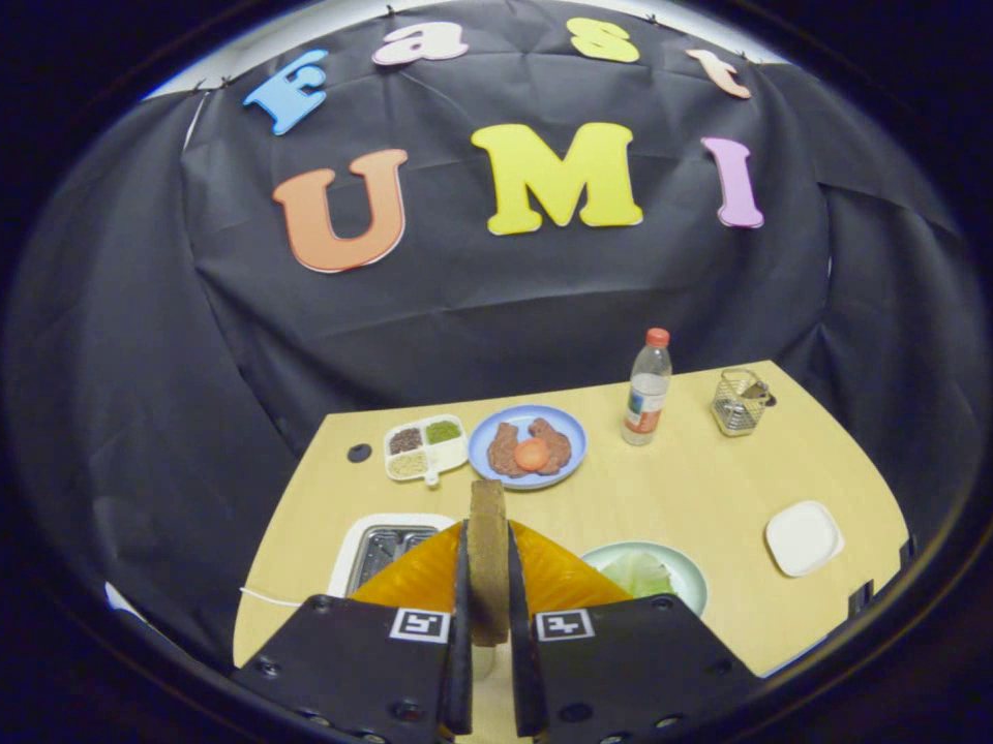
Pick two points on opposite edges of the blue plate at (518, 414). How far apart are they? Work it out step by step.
Real span ≈ 20.6 cm
Edge pixels: (469, 446), (587, 446)
Span in pixels = 587 - 469 = 118 px
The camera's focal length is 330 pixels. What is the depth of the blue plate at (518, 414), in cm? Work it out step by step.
Distance = focal length * real span / span in pixels = 330 * 20.6 / 118 = 57.6 cm
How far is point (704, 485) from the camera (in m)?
0.439
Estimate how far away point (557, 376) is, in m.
0.840
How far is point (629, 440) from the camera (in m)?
0.554
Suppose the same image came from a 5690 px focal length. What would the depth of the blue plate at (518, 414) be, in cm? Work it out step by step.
Distance = focal length * real span / span in pixels = 5690 * 20.6 / 118 = 993.3 cm
